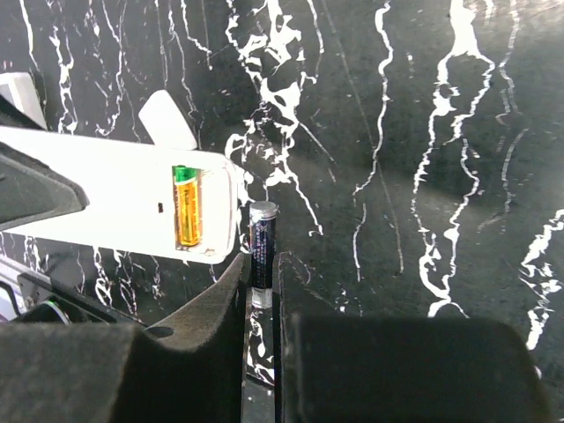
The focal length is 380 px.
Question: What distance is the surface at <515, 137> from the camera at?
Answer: about 0.179 meters

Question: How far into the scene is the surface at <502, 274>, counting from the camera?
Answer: about 0.203 meters

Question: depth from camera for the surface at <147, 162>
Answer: about 0.167 meters

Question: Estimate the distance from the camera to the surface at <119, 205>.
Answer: about 0.176 meters

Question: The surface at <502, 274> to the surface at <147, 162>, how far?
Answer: about 0.189 meters

